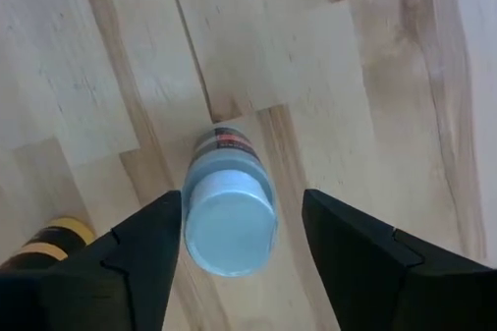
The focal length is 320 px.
1. What is the current distance between the fingertips and the small white-capped paint bottle at (x=229, y=210)?
2.3 cm
